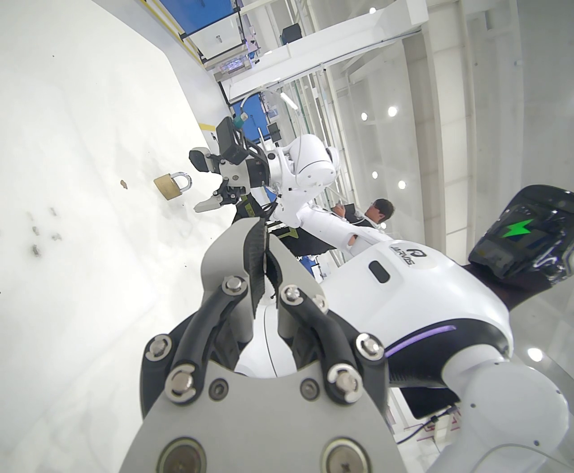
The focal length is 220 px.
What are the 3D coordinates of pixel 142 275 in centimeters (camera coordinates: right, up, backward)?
(-17.8, -5.1, -29.2)

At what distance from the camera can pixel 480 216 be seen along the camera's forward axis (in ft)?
10.68

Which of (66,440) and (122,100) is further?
(122,100)

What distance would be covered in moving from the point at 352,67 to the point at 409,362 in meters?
6.00

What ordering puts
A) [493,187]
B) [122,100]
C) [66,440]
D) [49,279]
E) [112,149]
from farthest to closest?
1. [493,187]
2. [122,100]
3. [112,149]
4. [49,279]
5. [66,440]

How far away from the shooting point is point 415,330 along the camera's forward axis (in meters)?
0.34

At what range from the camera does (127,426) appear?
19.7cm

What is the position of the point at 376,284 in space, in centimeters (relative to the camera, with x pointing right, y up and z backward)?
(20.2, -8.8, -40.9)

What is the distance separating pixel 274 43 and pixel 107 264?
5.84 meters

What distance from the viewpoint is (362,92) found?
459.8cm

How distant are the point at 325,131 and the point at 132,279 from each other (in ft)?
19.67

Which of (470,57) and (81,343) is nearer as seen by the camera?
(81,343)

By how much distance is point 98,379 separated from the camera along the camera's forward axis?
19.0 centimetres

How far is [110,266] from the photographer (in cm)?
24.9

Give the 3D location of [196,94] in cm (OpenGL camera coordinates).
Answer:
(-118.4, 226.1, -327.3)

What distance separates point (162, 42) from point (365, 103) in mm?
4102

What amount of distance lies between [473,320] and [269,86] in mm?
5248

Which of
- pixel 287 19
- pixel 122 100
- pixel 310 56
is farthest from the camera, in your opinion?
pixel 287 19

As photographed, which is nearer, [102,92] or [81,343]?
[81,343]

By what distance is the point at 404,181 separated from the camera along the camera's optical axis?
176.49 inches

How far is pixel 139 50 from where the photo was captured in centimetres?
49.8

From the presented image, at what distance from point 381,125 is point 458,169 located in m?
1.86

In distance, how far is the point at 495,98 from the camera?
2336 millimetres
